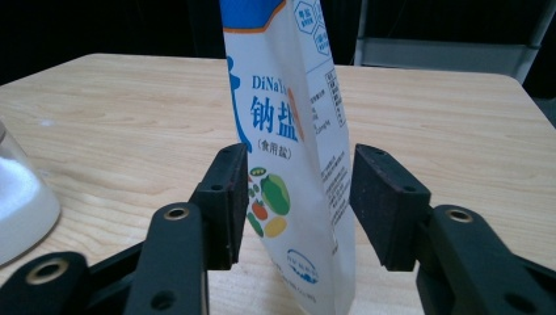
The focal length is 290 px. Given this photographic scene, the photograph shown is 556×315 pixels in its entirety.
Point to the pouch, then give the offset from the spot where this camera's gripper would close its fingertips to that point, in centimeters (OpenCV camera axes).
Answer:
(289,131), offset (-0.5, -1.6, -0.7)

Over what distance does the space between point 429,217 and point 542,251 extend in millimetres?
164

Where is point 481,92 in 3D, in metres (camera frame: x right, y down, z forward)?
(0.252, -0.080, 0.349)

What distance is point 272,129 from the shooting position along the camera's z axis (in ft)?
0.34

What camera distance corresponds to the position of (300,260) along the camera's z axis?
0.373ft

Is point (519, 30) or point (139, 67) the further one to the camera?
point (519, 30)

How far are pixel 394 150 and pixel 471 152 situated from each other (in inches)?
2.62

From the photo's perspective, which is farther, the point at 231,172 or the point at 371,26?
the point at 371,26

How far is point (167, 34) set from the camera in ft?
4.48

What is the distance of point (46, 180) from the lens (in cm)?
26.7

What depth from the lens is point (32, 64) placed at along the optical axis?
108.9 centimetres

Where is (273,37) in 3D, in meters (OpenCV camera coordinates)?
(-0.001, -0.038, 0.091)

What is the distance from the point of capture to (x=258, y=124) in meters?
0.11

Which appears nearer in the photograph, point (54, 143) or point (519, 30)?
point (54, 143)

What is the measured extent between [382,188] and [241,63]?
0.213 ft

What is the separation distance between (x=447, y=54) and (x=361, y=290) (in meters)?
1.52

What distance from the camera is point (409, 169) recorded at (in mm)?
243

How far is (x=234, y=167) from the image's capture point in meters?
0.08
